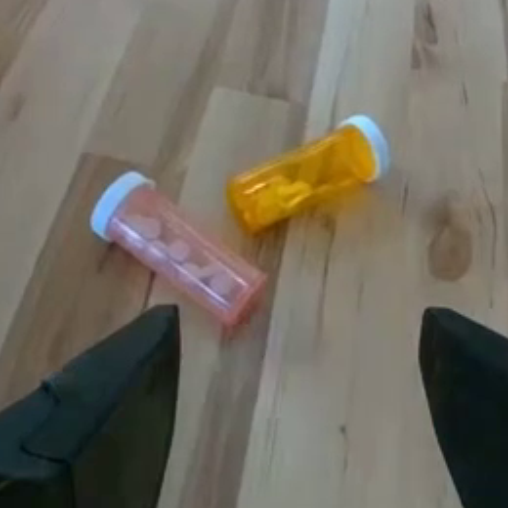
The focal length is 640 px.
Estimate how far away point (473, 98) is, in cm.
30.0
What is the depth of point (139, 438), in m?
0.078
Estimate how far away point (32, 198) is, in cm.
24.8
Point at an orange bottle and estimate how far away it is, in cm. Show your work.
Location: (305, 176)
Opposite edges: (234, 218), (385, 140)
Size in the image = sqrt((385 - 234)**2 + (218 - 140)**2) = 170 px
Actual size ~ 6.6 cm
Depth = focal length * actual size / size in the image = 640 * 6.6 / 170 = 24.8 cm
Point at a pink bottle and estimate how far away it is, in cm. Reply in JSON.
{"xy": [178, 253], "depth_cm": 22.8}
